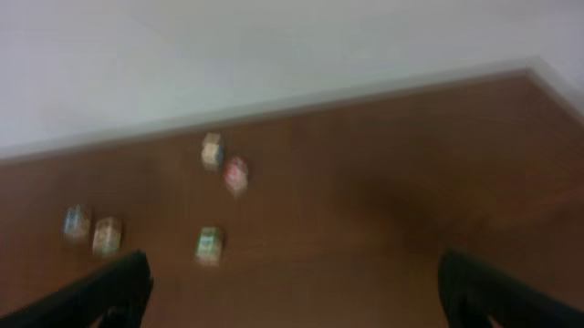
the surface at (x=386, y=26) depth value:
565 mm
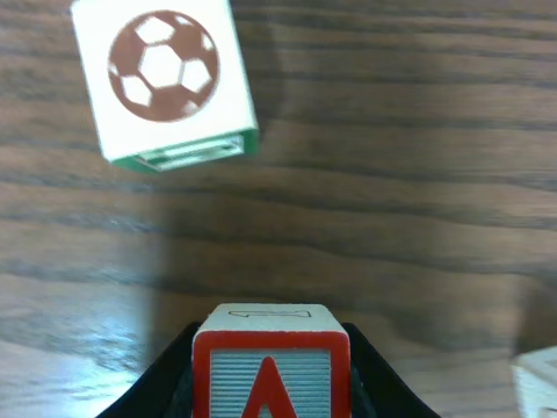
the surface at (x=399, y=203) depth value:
104 mm
